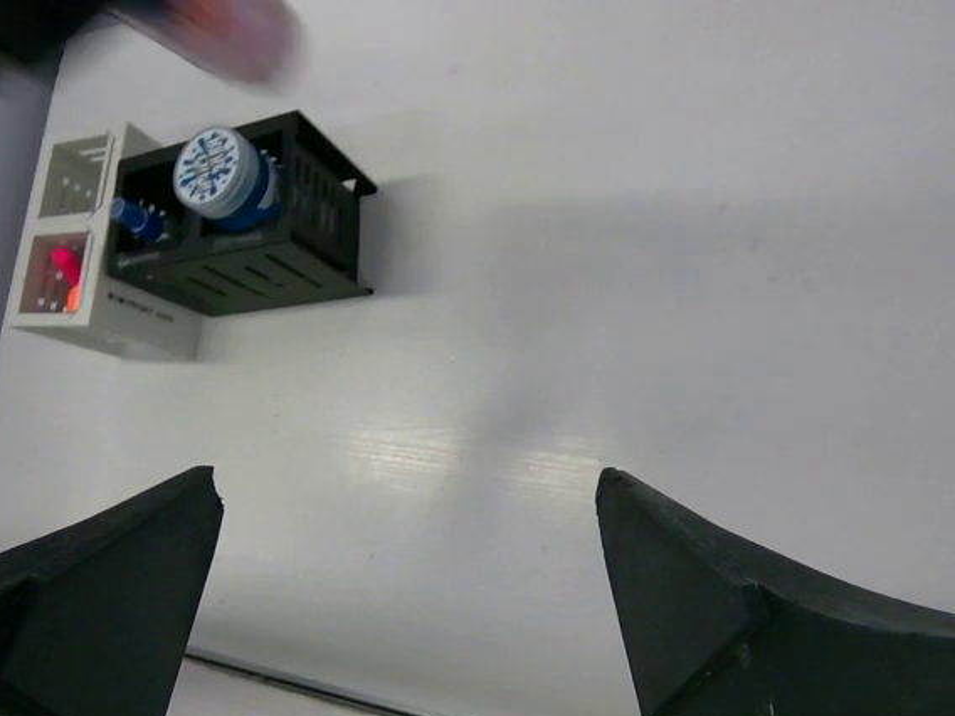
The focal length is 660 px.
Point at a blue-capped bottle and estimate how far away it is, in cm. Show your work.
Pixel: (224, 180)
Endpoints: (182, 150), (278, 214)
Apparent span = sqrt((278 - 182)**2 + (214 - 150)**2) = 115 px
Actual span ~ 8.3 cm
Distance = focal length * actual span / apparent span = 660 * 8.3 / 115 = 47.6 cm
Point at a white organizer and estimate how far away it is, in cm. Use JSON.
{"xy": [116, 318], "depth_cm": 57.7}
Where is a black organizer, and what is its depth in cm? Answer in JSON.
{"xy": [300, 259], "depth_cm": 50.9}
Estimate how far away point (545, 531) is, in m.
0.493
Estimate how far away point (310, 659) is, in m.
0.556
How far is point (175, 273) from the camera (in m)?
0.535
